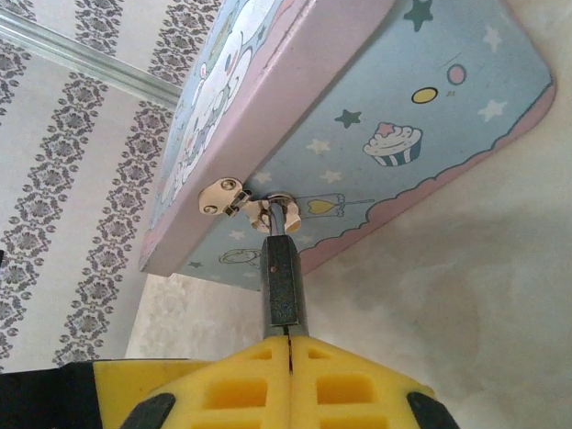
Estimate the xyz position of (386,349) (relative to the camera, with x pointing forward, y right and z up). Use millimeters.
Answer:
(124, 35, -47)

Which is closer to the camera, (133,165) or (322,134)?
(322,134)

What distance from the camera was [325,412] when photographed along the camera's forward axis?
0.192ft

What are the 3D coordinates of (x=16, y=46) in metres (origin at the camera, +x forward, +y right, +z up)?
(0.667, -0.501, 0.312)

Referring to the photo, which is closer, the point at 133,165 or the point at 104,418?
the point at 104,418

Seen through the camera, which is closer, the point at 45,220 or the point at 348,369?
the point at 348,369

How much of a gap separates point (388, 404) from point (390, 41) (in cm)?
7.3

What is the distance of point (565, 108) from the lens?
0.096 metres

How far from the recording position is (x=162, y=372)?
141mm

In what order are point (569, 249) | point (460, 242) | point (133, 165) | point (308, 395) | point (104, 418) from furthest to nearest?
1. point (133, 165)
2. point (104, 418)
3. point (460, 242)
4. point (569, 249)
5. point (308, 395)

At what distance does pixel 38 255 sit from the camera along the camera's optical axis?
0.626m

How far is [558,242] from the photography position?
8.8 cm

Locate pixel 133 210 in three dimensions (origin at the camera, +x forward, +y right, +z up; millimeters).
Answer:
(718, -303, 7)

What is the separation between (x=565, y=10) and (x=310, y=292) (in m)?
0.139

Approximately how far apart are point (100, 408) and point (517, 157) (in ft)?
0.573

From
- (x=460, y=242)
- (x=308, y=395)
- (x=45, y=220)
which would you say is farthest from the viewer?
(x=45, y=220)

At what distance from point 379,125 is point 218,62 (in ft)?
0.247

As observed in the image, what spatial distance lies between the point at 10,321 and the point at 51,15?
531 millimetres

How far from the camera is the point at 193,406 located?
2.36 inches

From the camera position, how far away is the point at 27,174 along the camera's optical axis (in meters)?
0.640

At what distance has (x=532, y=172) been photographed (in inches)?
3.87

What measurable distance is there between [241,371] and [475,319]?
6.8 centimetres

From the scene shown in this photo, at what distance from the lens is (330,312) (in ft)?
0.519
